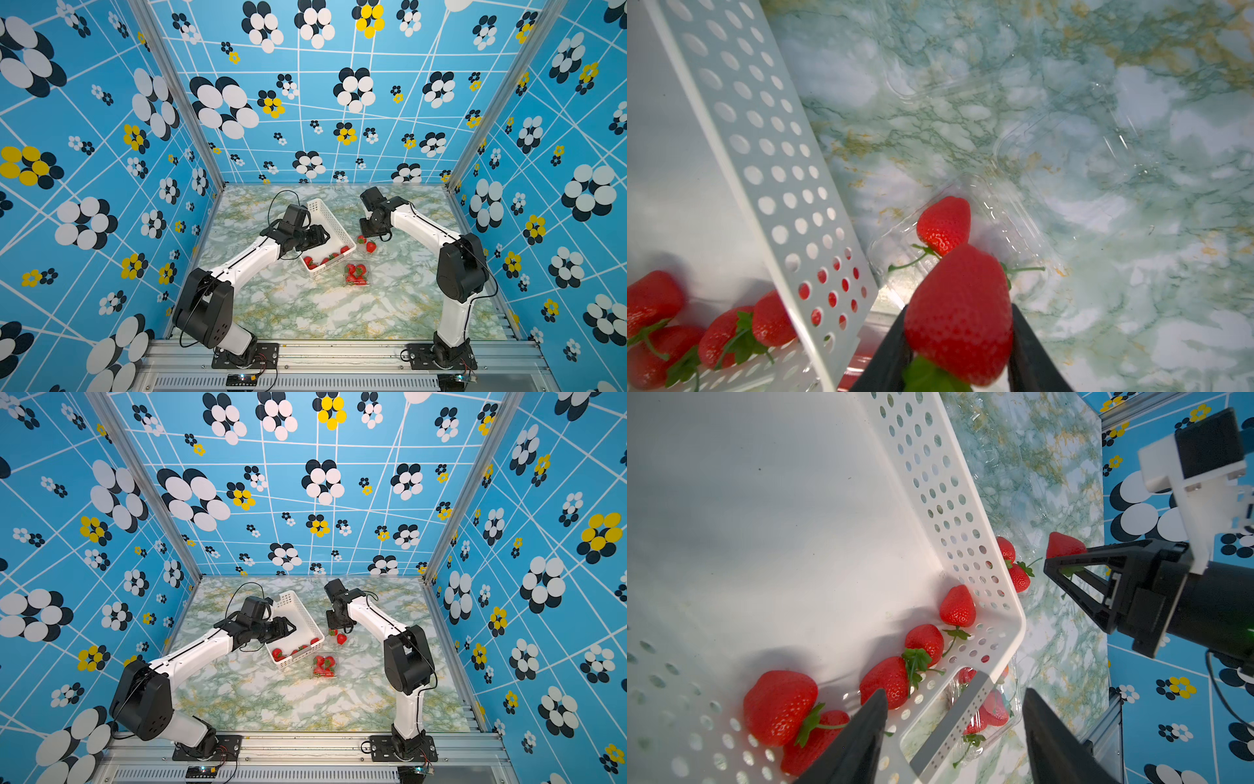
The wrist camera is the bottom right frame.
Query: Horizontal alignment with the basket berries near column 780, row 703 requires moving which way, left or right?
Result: Left
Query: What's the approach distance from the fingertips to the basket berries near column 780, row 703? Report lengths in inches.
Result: 1.2 inches
